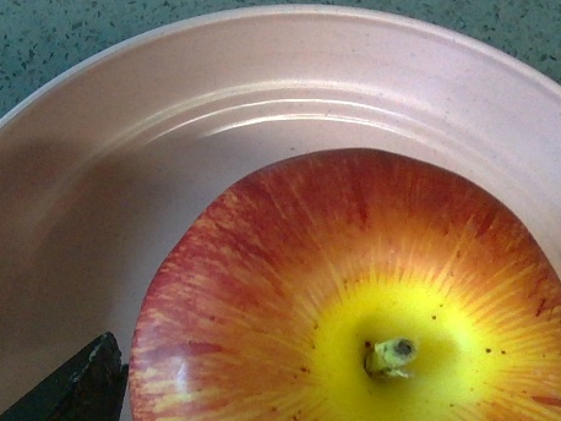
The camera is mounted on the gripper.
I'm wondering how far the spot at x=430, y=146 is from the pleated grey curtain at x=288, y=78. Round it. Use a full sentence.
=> I can't see the pleated grey curtain here.
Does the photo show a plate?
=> yes
